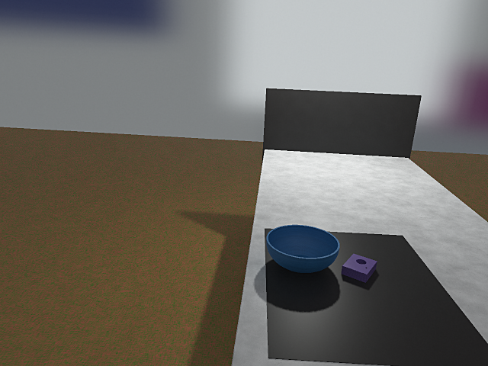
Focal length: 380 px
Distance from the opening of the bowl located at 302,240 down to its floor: 0.068 m
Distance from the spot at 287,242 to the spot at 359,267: 0.208 m
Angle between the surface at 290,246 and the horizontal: 38°
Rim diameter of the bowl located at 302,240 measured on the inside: 0.181 m
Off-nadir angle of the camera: 71°
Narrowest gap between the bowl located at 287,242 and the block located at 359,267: 0.024 m
